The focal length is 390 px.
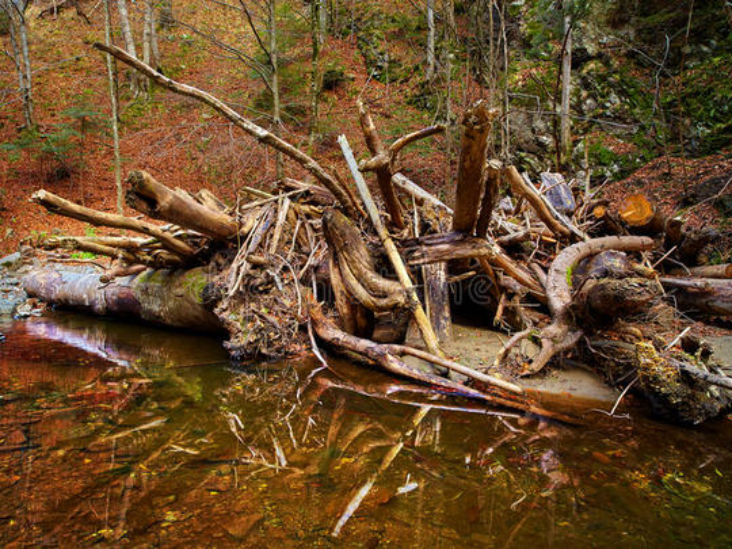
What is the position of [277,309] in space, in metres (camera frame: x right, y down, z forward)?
(-1.06, 0.42, 4.56)

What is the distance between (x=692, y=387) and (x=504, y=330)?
2.05 meters

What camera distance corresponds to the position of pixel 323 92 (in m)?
16.3

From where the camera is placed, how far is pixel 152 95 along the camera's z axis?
1729cm

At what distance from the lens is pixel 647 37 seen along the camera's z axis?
12715 mm

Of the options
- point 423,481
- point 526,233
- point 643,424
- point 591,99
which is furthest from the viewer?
point 591,99

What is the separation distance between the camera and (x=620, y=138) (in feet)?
39.4

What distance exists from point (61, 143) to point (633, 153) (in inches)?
696

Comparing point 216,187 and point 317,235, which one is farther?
point 216,187

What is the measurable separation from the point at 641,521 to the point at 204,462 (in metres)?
2.15

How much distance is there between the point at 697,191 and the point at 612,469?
9250mm

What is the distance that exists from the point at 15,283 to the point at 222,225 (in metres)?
6.87

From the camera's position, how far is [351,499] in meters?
1.84

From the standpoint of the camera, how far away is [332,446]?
7.83 feet

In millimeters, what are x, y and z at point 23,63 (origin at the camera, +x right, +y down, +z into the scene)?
(-12470, -7697, 13545)

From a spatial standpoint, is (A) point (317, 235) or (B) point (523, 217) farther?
(B) point (523, 217)

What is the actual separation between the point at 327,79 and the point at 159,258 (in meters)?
14.0

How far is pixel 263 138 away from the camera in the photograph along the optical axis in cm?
379

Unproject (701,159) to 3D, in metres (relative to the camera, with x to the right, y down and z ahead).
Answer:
(8.29, -2.86, 10.03)

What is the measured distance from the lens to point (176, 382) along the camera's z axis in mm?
3411

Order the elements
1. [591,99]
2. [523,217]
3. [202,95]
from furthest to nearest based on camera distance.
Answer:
1. [591,99]
2. [523,217]
3. [202,95]

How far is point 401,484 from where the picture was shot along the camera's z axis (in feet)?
6.56

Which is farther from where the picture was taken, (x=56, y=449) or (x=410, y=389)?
(x=410, y=389)
